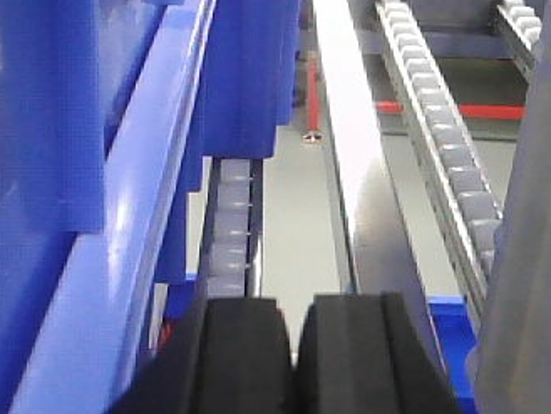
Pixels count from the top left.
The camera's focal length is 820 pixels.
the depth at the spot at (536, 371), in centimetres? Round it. 35 centimetres.
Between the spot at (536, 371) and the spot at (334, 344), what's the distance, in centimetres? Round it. 27 centimetres.
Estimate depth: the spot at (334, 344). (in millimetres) 101 millimetres.
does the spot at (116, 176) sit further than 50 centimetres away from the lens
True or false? False.
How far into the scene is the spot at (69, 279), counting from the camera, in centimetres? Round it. 21 centimetres.
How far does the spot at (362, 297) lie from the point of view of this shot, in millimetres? 113 millimetres.
